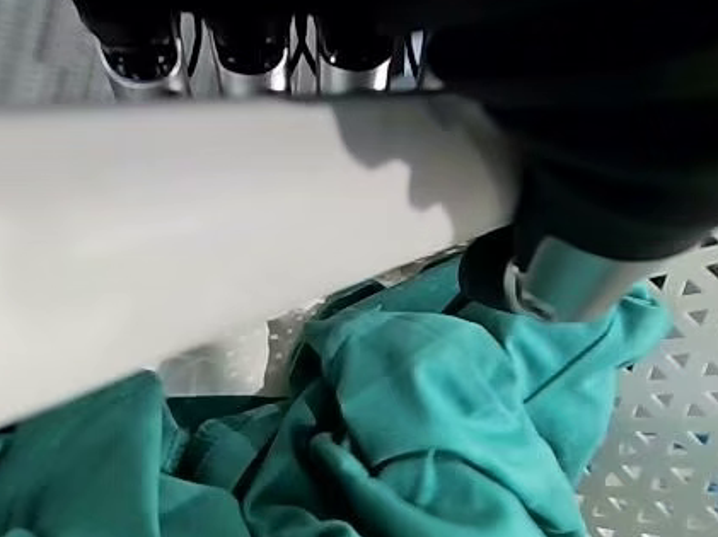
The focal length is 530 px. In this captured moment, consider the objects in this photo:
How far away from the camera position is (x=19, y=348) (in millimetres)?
54

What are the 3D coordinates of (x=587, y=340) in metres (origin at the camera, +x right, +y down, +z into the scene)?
(0.082, 0.026, 0.200)

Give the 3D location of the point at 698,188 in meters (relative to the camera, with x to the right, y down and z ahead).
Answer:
(0.040, -0.009, 0.066)

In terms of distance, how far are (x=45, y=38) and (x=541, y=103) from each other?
0.784m

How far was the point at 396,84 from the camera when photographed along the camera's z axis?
0.345ft

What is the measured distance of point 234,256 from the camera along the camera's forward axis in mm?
69

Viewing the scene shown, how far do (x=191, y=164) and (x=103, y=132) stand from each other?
1.1cm

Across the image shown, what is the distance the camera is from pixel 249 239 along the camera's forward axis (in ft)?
0.230

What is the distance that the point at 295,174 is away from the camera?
2.89 inches

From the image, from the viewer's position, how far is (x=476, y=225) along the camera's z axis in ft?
0.321

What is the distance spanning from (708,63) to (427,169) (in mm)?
43

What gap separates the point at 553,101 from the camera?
65 millimetres

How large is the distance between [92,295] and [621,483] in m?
0.244

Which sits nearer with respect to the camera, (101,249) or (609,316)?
(101,249)

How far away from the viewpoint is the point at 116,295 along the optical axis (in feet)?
0.194

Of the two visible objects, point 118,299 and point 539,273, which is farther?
point 539,273

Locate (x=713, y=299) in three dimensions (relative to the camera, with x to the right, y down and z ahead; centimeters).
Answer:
(13.0, 1.1, 20.8)

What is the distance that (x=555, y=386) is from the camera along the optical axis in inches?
7.63

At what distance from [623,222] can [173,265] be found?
0.202 ft

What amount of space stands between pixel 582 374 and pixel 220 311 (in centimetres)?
16.6

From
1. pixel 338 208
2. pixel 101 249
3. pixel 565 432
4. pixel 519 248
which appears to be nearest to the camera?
pixel 101 249

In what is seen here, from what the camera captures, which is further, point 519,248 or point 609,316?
point 609,316

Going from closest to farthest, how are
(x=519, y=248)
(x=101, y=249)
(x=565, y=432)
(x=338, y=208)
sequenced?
(x=101, y=249)
(x=338, y=208)
(x=519, y=248)
(x=565, y=432)
